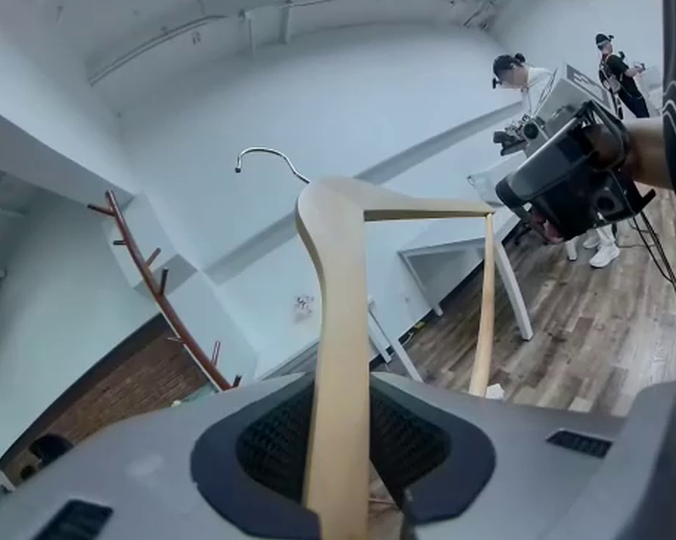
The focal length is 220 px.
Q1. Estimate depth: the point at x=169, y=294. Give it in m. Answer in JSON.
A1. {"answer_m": 1.315}

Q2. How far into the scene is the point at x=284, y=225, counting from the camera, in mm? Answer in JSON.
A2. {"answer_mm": 1622}

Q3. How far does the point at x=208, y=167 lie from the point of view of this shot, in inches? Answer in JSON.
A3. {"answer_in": 55.3}

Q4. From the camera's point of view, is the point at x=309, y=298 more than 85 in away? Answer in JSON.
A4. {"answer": false}

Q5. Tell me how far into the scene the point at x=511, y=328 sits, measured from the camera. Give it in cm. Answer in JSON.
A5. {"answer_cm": 128.6}

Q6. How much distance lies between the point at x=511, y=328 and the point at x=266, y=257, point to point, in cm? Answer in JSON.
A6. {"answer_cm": 181.0}

